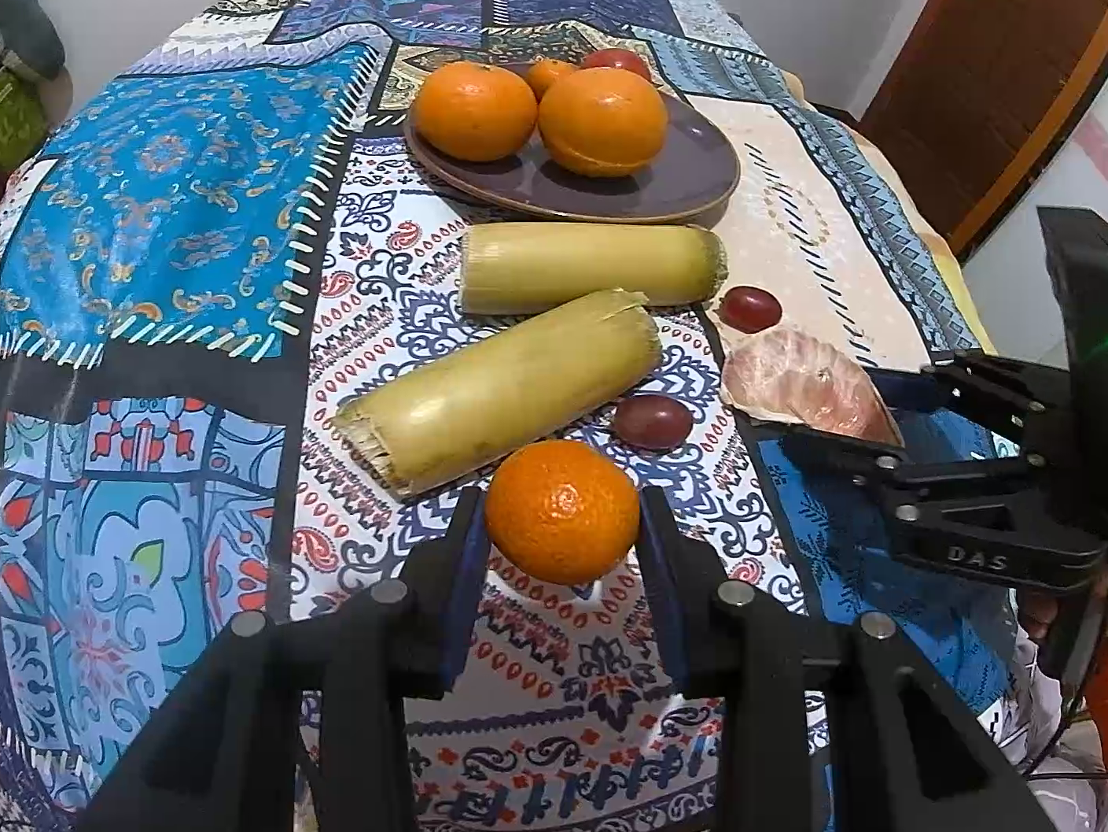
<question>I need the width of the mandarin at column 561, row 508. I need it in cm. Number only.</question>
<answer>3.4</answer>
<question>Need the farther of the patchwork cloth and the mandarin at column 561, row 508 from the camera.</question>
<answer>patchwork cloth</answer>
<question>distance camera the dark round plate
I need it in cm. Number only.</question>
<answer>25.5</answer>
